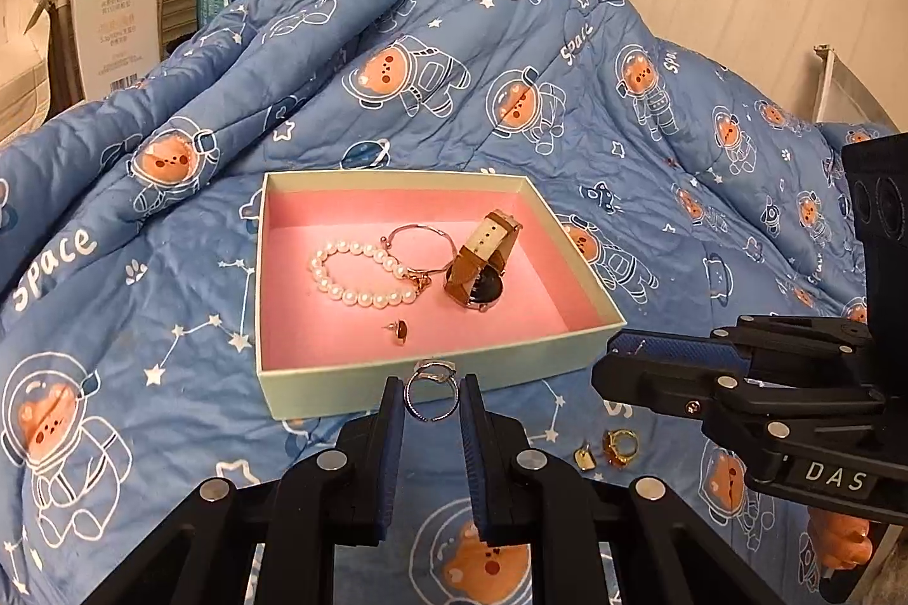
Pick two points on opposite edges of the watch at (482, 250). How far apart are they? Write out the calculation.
Real span: about 6.5 cm
Endpoints: (466, 306), (495, 210)
Span in the image = sqrt((495 - 466)^2 + (306 - 210)^2) = 100 px
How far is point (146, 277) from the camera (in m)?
0.201
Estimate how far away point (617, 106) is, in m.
0.417
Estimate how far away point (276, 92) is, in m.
0.270
